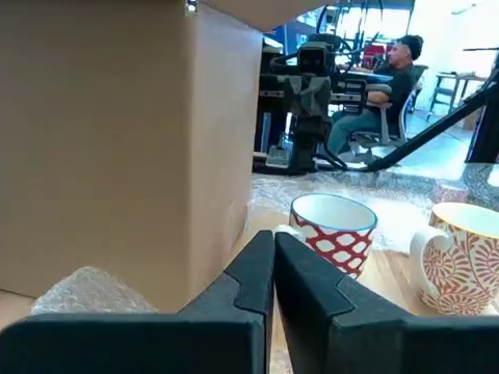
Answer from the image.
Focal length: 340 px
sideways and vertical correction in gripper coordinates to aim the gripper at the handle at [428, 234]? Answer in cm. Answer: 17.1 cm right, 10.0 cm down.
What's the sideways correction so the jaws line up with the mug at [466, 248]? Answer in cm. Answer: 19.6 cm right.
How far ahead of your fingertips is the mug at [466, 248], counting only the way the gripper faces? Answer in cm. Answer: 18.1 cm.
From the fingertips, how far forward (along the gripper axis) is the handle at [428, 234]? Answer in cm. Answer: 20.3 cm.
